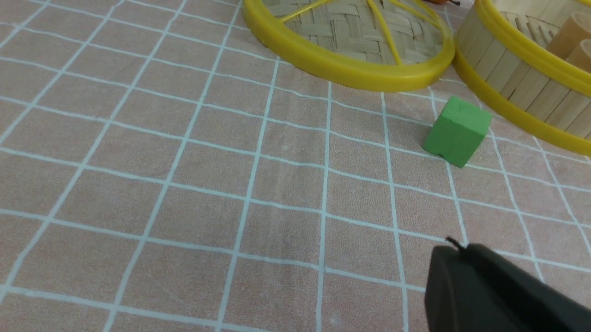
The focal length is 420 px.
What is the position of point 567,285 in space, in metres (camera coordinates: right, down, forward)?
(0.173, 0.074, 0.269)

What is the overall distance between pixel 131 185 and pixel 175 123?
61 mm

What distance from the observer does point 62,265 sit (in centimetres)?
20.3

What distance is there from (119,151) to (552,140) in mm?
360

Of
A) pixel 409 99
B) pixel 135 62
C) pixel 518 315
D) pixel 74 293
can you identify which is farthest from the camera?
pixel 409 99

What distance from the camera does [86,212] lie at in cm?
22.5

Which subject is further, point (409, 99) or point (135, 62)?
point (409, 99)

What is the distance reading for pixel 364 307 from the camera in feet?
0.737

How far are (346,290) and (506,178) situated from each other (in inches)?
7.13

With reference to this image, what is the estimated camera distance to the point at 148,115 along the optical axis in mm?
286

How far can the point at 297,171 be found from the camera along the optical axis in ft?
0.926

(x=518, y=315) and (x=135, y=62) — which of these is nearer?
(x=518, y=315)

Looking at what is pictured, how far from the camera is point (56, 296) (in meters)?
0.193

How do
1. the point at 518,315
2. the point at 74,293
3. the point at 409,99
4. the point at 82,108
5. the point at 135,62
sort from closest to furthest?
the point at 518,315 < the point at 74,293 < the point at 82,108 < the point at 135,62 < the point at 409,99

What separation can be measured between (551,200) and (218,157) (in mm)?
255

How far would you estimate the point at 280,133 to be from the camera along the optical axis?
305 millimetres

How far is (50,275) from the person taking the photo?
0.652 feet

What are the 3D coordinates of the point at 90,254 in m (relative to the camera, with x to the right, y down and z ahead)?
(-0.104, 0.042, 0.210)

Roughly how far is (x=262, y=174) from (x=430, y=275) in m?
0.168

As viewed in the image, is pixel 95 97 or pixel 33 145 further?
pixel 95 97

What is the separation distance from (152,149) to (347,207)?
0.131m

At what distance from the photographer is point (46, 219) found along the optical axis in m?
0.218

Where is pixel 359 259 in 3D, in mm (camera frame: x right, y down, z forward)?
(36, 52, 245)
